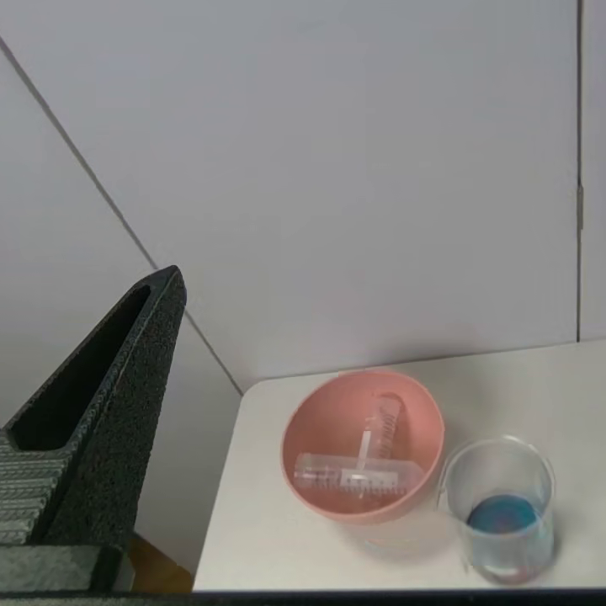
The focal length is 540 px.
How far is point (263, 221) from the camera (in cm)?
49.7
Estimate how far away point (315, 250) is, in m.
0.52
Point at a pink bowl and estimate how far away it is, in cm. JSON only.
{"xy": [326, 426], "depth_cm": 54.3}
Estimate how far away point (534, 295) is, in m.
0.54
